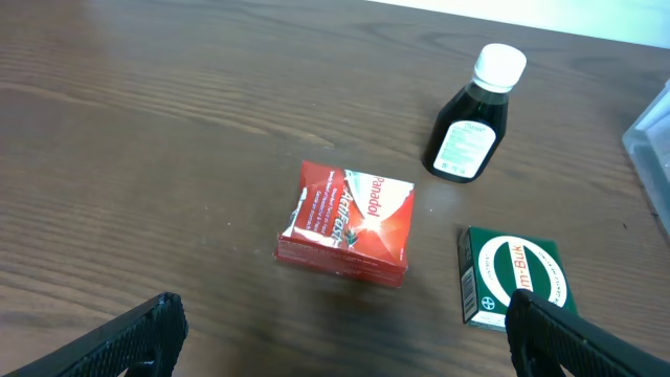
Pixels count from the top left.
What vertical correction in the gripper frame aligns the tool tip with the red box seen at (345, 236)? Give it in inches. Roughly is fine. 2in down
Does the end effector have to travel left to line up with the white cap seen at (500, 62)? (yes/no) No
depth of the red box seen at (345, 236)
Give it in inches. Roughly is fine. 9in
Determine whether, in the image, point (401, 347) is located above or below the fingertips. Below
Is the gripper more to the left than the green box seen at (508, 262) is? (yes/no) Yes
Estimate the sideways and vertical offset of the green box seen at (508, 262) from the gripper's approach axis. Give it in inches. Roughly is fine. 4in to the right and 3in down
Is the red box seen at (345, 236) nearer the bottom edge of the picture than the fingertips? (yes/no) No
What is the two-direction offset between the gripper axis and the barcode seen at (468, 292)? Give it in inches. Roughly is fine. 3in to the right and 3in down
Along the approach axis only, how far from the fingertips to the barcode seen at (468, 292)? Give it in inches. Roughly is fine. 4in
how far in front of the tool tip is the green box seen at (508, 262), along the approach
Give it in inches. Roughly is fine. 4in
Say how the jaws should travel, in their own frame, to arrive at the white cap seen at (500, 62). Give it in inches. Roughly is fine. 4in to the right, 2in up and 7in forward
